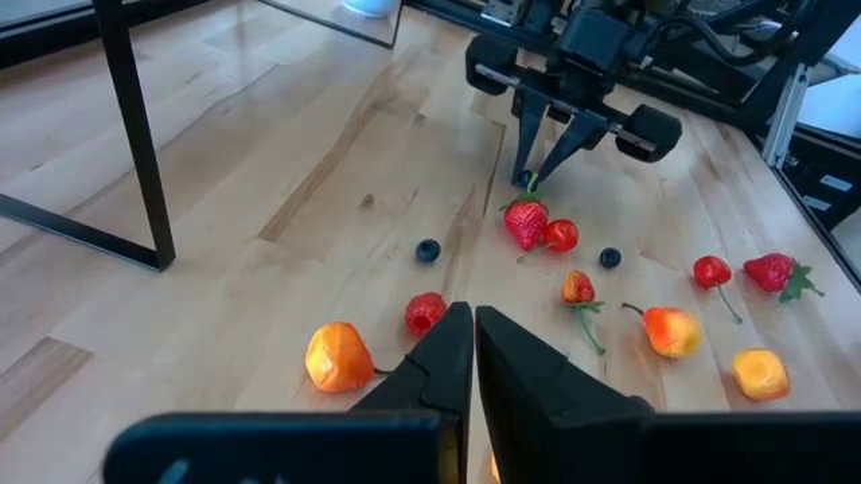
For a person facing the camera, which one is on their left, the dark berry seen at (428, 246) or the strawberry seen at (775, 270)?
[A] the strawberry
[B] the dark berry
Answer: A
If the strawberry seen at (775, 270) and the dark berry swapped places, which way would the strawberry seen at (775, 270) have to move across the image, right or left?
[A] right
[B] left
Answer: B
